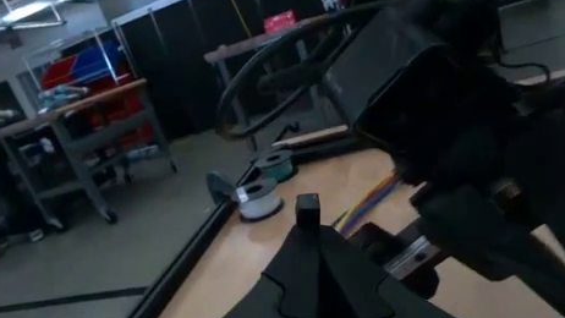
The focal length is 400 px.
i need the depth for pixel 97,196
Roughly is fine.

The camera sees pixel 97,196 at a depth of 3.1 m.

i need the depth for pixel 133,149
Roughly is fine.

The camera sees pixel 133,149 at a depth of 3.9 m.

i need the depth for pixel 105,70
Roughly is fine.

The camera sees pixel 105,70 at a depth of 4.4 m.

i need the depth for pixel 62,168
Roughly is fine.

The camera sees pixel 62,168 at a depth of 3.3 m.

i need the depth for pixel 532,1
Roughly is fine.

The camera sees pixel 532,1 at a depth of 4.6 m.

